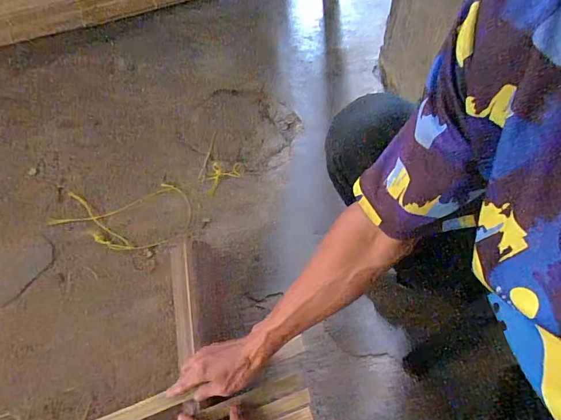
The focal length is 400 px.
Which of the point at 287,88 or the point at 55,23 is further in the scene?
the point at 55,23

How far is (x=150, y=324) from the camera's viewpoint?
2.115 feet

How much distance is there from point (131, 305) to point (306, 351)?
0.298 metres

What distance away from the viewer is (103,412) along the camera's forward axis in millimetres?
573

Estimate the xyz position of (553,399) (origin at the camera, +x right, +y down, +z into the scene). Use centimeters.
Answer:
(18.6, 13.0, 27.2)

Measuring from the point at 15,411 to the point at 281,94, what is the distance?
720mm

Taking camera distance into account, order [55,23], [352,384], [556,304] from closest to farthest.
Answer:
[556,304]
[352,384]
[55,23]

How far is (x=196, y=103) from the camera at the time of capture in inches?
34.41

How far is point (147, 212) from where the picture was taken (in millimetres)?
733

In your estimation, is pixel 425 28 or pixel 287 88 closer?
pixel 425 28

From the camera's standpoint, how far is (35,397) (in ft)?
1.919

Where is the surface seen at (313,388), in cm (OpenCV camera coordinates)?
(4.9, 26.5, 59.2)

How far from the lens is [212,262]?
0.693 m

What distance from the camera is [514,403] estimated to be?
0.529m

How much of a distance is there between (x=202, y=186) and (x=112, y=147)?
0.726ft

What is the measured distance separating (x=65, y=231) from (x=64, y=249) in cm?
3.4

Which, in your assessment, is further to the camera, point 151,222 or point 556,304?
point 151,222

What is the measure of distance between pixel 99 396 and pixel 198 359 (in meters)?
0.211

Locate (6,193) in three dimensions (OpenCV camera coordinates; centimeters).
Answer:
(-51.5, -3.2, 74.6)

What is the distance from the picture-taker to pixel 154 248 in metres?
0.706

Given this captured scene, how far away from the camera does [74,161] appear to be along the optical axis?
802 millimetres

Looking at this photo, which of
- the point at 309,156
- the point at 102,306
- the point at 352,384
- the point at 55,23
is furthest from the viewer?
the point at 55,23

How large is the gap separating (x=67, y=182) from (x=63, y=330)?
0.978 feet
